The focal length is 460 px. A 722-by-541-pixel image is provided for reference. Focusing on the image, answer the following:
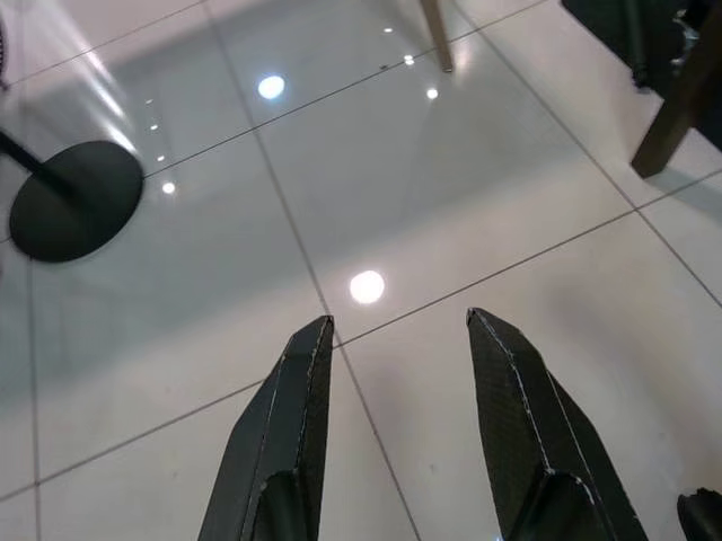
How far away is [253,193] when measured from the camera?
3.144ft

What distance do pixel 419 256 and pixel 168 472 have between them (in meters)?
0.568

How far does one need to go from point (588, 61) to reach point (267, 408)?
1.102 meters

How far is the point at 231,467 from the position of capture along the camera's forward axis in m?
0.070

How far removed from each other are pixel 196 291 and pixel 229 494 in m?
0.865

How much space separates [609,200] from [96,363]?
3.242 feet

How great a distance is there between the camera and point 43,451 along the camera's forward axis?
32.36 inches

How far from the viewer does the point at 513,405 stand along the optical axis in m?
0.080

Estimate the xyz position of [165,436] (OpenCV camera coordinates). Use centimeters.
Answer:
(-34.5, 29.1, 79.3)

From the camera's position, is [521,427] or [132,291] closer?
[521,427]

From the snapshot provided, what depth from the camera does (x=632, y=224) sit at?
0.807 m

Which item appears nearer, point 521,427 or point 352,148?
point 521,427

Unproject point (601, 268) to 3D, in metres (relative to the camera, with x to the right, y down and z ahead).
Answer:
(0.403, 0.001, 0.786)

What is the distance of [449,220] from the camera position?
2.785 ft

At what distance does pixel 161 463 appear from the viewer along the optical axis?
0.785 m

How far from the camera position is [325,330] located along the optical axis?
0.105 meters

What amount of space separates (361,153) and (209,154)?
0.351 meters

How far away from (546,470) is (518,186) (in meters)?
0.850

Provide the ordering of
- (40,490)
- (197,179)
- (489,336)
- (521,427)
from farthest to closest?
1. (197,179)
2. (40,490)
3. (489,336)
4. (521,427)

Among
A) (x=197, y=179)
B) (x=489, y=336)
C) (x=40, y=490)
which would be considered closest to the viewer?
(x=489, y=336)

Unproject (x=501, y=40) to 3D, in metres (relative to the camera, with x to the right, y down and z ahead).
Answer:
(0.305, -0.512, 1.030)

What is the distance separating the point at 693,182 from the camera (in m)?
0.823
